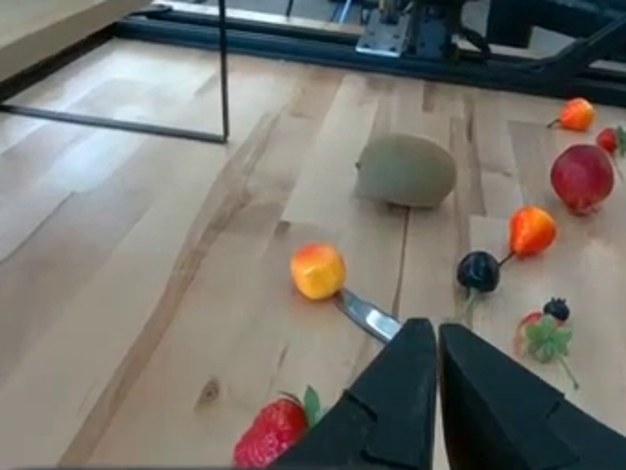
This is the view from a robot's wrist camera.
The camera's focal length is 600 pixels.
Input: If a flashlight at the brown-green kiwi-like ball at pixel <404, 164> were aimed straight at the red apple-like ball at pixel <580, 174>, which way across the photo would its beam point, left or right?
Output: Right.
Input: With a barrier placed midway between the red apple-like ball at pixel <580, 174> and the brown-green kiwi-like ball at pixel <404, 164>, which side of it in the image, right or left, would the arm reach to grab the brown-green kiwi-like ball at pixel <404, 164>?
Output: Left.
